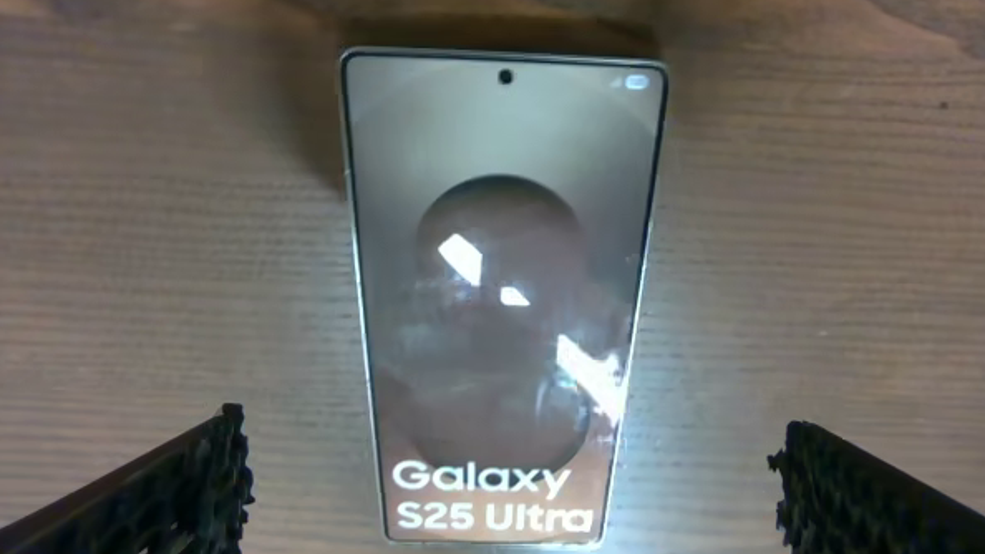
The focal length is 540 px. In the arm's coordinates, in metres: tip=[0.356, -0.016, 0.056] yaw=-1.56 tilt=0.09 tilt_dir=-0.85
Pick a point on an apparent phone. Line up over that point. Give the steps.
Apparent phone: pixel (503, 141)
Spot straight below the gripper: (511, 299)
Error right in the picture ≈ -0.002 m
Error up in the picture ≈ 0.044 m
Picture right, in the arm's axes = (cos(yaw), sin(yaw)) = (cos(-1.56), sin(-1.56)) = (0.011, -1.000)
Picture up, in the arm's axes = (-sin(yaw), cos(yaw)) = (1.000, 0.011)
Move = error right × picture right + error up × picture up = -0.002 × (0.011, -1.000) + 0.044 × (1.000, 0.011) = (0.044, 0.002) m
Target = tip + move = (0.356, -0.016) + (0.044, 0.002) = (0.400, -0.014) m
Length of the move = √(0.044² + 0.002²) = 0.044 m
Lined up before moving (within 0.02 m)? 0.044 ≥ 0.02, so no
